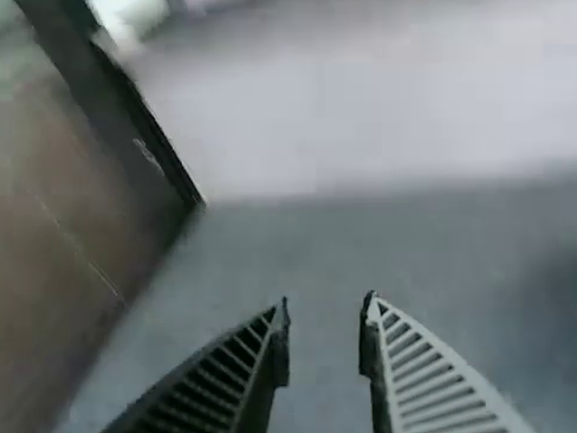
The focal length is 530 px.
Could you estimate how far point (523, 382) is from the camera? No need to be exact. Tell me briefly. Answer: About 40 cm from the camera.
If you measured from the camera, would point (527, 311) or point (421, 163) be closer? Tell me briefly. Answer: The closer one is point (527, 311).
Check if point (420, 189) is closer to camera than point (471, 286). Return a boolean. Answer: false
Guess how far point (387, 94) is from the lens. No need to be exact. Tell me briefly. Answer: Point (387, 94) sits about 61 cm away.
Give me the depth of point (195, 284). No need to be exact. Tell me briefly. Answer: 66 cm, roughly.
